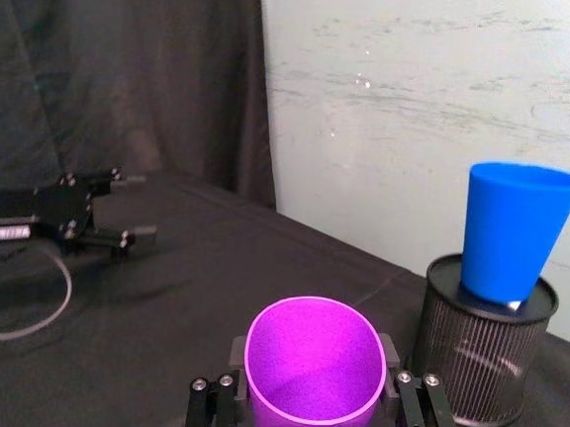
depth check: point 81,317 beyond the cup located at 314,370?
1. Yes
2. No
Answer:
1. Yes
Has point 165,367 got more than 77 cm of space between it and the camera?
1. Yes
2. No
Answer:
2. No
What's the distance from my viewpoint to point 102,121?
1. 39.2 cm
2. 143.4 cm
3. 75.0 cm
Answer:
3. 75.0 cm
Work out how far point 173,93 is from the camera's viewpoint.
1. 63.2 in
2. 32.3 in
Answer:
2. 32.3 in
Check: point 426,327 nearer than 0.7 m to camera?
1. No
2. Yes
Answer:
2. Yes
